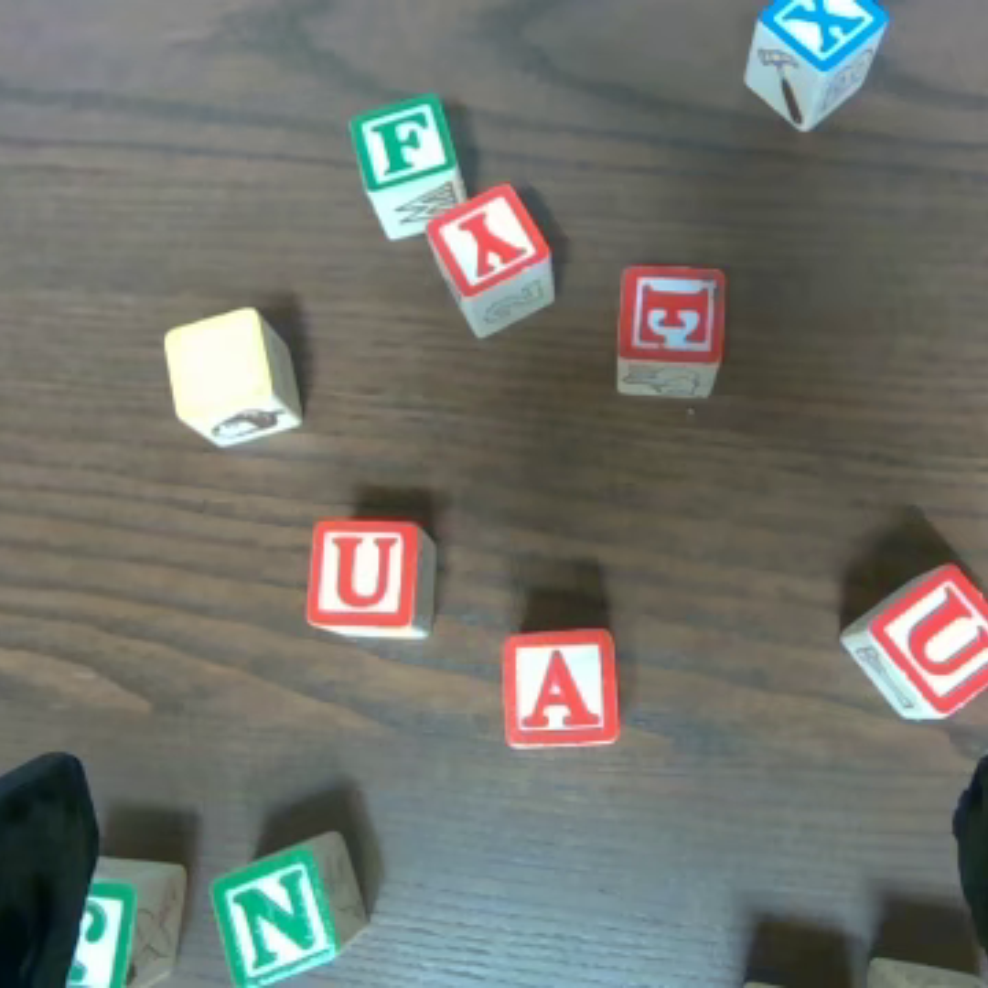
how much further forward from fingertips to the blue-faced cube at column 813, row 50 24.1 cm
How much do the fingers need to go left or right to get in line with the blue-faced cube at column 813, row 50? right by 9.4 cm
